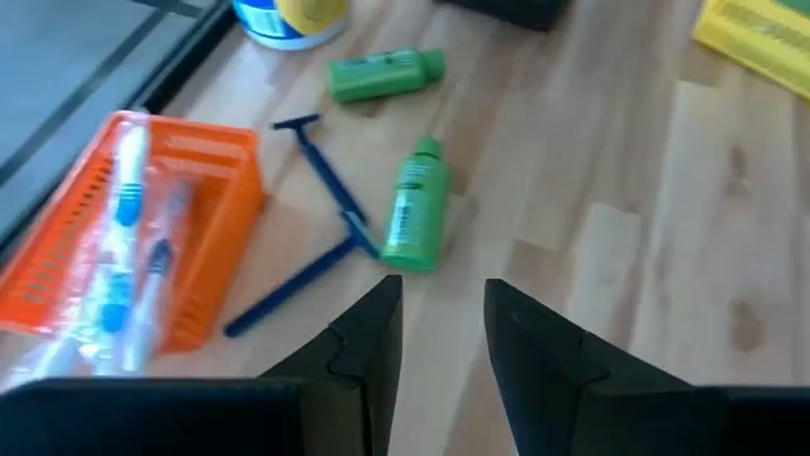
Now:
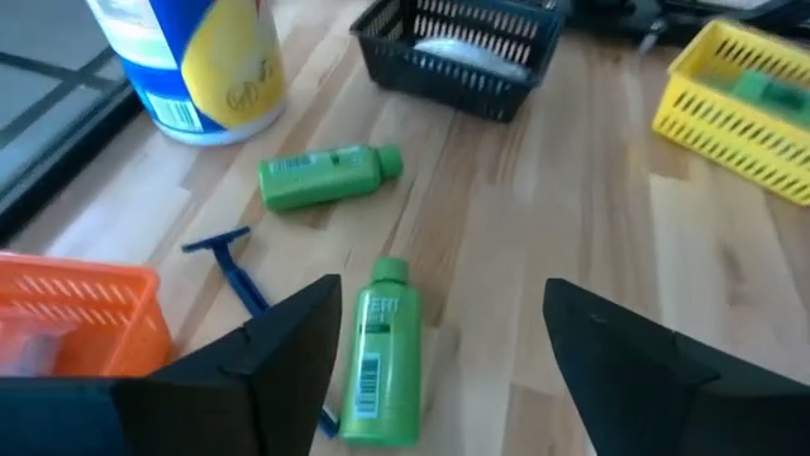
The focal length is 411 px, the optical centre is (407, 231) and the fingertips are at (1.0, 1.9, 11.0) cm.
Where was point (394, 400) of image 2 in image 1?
[422, 234]
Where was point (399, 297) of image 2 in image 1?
[432, 166]
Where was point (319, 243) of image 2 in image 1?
[374, 129]
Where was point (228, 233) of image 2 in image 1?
[304, 117]
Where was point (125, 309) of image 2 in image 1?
[235, 162]
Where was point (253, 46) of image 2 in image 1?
out of view
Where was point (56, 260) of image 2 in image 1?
[190, 122]
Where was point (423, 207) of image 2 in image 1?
[460, 104]
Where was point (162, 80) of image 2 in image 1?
out of view
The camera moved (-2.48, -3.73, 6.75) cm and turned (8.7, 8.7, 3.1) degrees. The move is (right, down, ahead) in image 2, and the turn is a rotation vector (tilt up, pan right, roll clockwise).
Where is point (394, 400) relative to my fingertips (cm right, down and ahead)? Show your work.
In image 1: (422, 234)
Lens distortion: small
Corrected for the turn = (422, 234) rotated by (-8.7, -8.7, -3.1) degrees = (361, 298)
Parallax in y = 298 - 400 = -102 px
Pixels from centre = 298 - 231 = 67 px
Depth = (focal length * move down - pixels from centre * move ahead) / parallax = (411 * (-3.73) - 67 * 6.75) / (-102) = (-1533.03 - 452.25) / (-102) = -1985.28 / (-102) = 19.5 cm
Right of the camera = (x - centre x) * depth / focal length = (394 - 407) * 19.5 / 411 = -0.6 cm
Down from the camera = (y - centre y) * depth / focal length = (400 - 231) * 19.5 / 411 = 8.0 cm
Offset = (right, down, depth) - fingertips = (-0.6, 8.0, 19.5) - (1.0, 1.9, 11.0) = (-1.6, 6.1, 8.5) cm
Between the fingers? no
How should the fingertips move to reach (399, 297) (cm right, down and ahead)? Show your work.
In image 1: (432, 166)
Lens distortion: small
Corrected for the turn = (432, 166) rotated by (-8.7, -8.7, -3.1) degrees = (368, 229)
Parallax in y = 229 - 297 = -68 px
Pixels from centre = 229 - 231 = -2 px
Depth = (focal length * move down - pixels from centre * move ahead) / parallax = (411 * (-3.73) - (-2) * 6.75) / (-68) = (-1533.03 - (-13.5)) / (-68) = -1519.53 / (-68) = 22.3 cm
Right of the camera = (x - centre x) * depth / focal length = (399 - 407) * 22.3 / 411 = -0.4 cm
Down from the camera = (y - centre y) * depth / focal length = (297 - 231) * 22.3 / 411 = 3.6 cm
Offset = (right, down, depth) - fingertips = (-0.4, 3.6, 22.3) - (1.0, 1.9, 11.0) = (-1.4, 1.7, 11.3) cm
Between the fingers? no
